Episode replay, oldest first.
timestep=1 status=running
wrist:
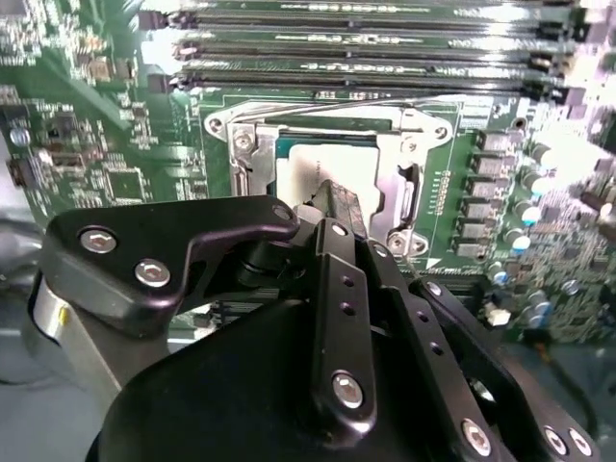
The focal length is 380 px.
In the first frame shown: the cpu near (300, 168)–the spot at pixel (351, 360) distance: 10 centimetres
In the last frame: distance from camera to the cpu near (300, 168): 16 centimetres
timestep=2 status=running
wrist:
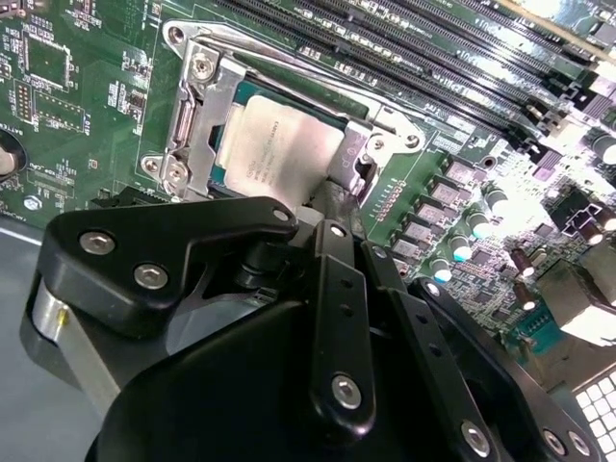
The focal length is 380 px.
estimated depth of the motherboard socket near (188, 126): 15 centimetres
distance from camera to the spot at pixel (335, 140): 14 centimetres
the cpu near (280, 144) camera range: 15 centimetres
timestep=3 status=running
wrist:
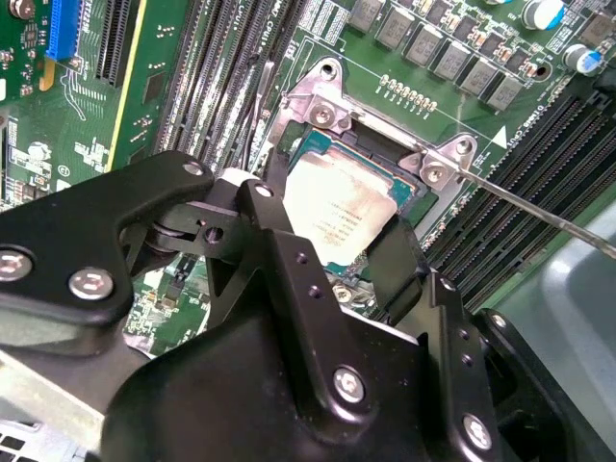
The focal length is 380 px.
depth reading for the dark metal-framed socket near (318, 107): 13 centimetres
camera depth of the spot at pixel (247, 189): 11 centimetres
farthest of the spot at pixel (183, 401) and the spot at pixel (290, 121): The spot at pixel (290, 121)
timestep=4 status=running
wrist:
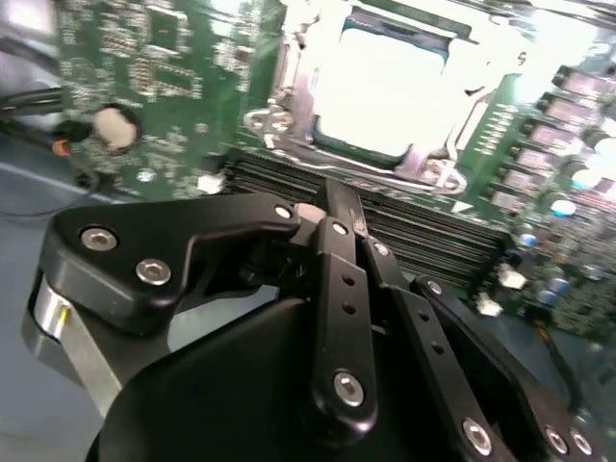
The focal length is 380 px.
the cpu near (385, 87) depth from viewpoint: 15 centimetres
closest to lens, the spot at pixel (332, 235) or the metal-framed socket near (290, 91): The spot at pixel (332, 235)
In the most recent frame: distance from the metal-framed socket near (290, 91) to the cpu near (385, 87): 4 centimetres
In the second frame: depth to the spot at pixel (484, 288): 19 centimetres
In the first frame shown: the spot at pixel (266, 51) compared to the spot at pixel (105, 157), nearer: The spot at pixel (266, 51)
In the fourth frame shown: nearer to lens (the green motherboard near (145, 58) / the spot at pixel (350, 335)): The spot at pixel (350, 335)
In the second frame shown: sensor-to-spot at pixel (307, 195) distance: 16 centimetres
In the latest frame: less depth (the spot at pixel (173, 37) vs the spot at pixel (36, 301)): The spot at pixel (36, 301)
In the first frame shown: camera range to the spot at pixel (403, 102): 15 centimetres
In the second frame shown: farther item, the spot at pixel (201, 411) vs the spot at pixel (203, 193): The spot at pixel (203, 193)
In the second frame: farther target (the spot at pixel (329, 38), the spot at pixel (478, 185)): The spot at pixel (478, 185)
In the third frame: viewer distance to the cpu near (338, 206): 15 centimetres
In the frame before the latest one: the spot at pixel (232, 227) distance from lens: 11 centimetres
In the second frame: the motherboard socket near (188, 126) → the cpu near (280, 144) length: 4 centimetres
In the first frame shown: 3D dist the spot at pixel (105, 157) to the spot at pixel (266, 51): 9 centimetres
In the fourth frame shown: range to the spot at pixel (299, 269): 12 centimetres
